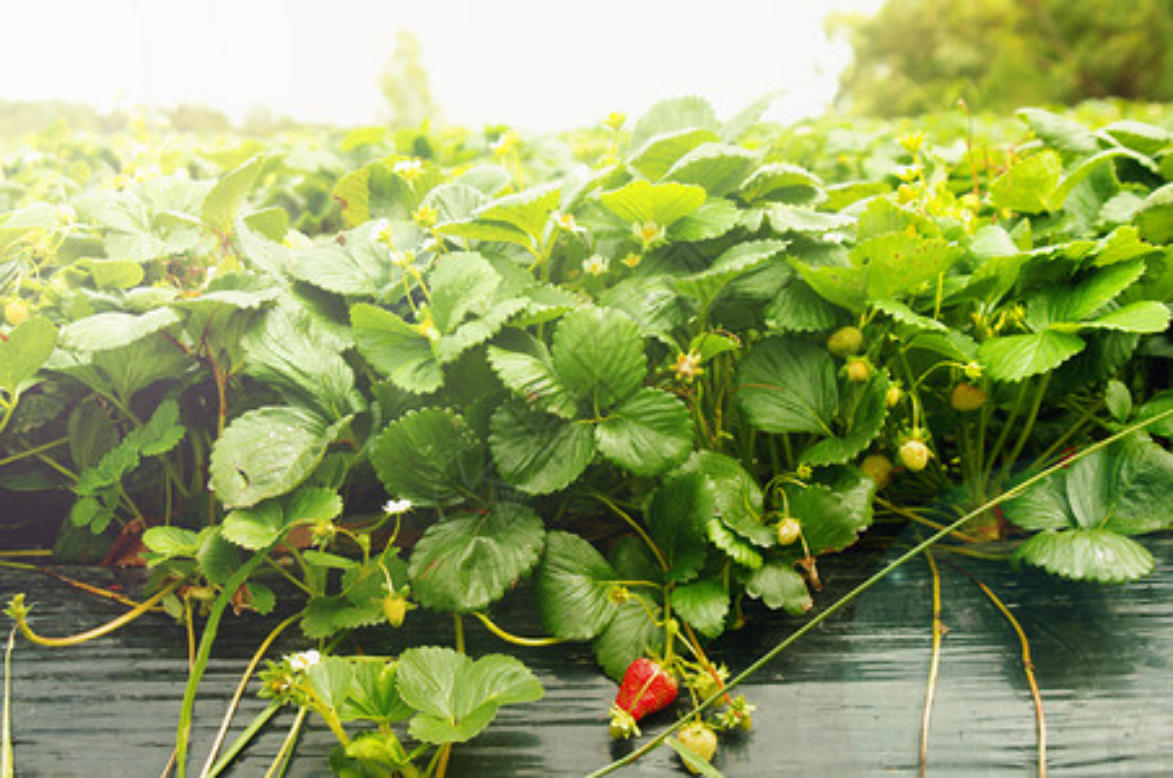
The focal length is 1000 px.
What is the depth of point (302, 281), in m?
0.61
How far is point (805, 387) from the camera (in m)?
0.58
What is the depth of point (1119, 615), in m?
0.54
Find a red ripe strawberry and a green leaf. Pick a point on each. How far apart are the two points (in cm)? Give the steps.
Red ripe strawberry: at (642, 696), depth: about 49.3 cm
Green leaf: at (460, 691), depth: about 47.4 cm
Offset in the image plane: about 8.7 cm
Depth offset = 49.3 - 47.4 = 1.9 cm
Total distance = sqrt(offset in the image plane^2 + depth offset^2) = sqrt(8.7^2 + 1.9^2) = 8.9 cm
